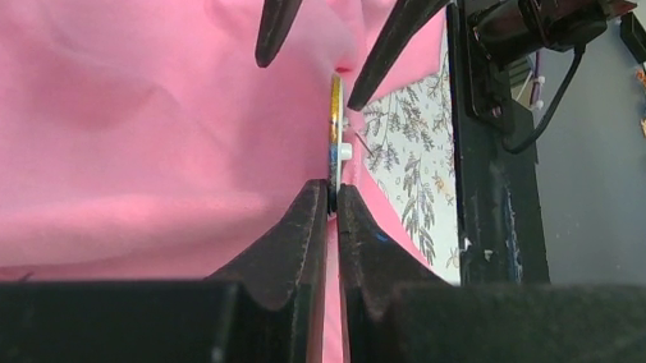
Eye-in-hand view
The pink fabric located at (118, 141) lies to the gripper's left.
